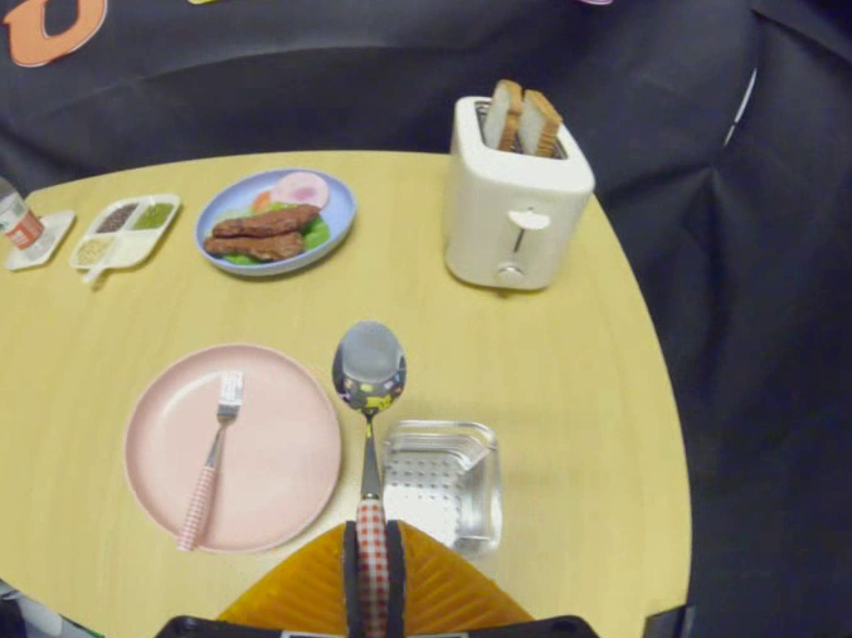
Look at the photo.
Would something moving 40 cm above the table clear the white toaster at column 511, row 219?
yep

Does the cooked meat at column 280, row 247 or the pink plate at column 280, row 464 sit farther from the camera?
the cooked meat

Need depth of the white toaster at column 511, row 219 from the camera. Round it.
33 cm

